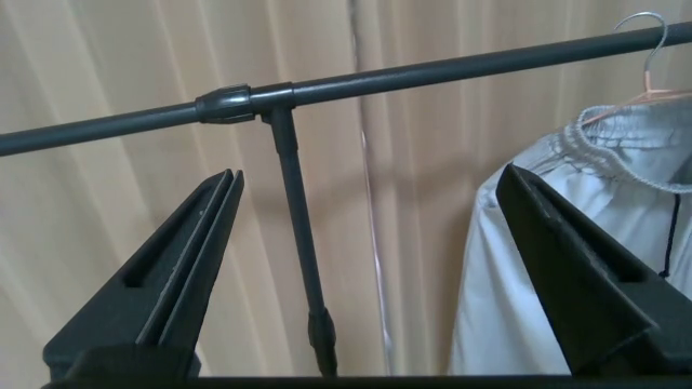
Measure the surface at (551, 150) to the surface at (566, 168), straight line. Report lengths in mm. Tell me briefly.

Roughly 23 millimeters in a straight line.

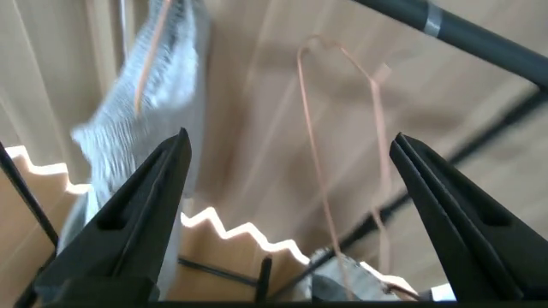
Measure the surface at (30, 127) to the surface at (98, 79), straight line. Report lengths in mm. Tell me briefly.

Roughly 349 millimeters in a straight line.

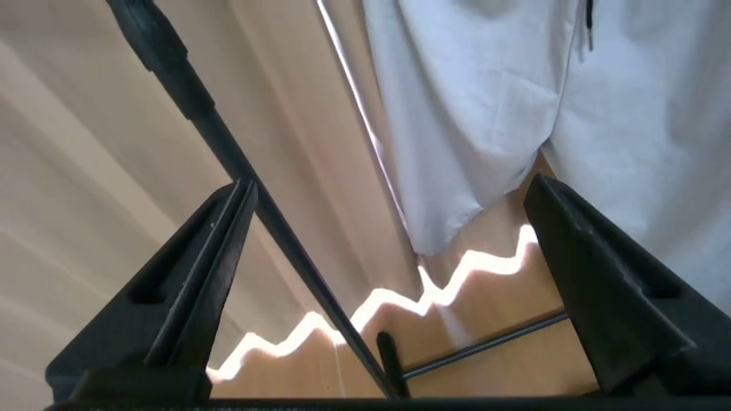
Measure the surface at (96, 234) to the surface at (287, 87), straight line. Report lengths in mm. Tell me briefly.

Roughly 411 millimeters in a straight line.

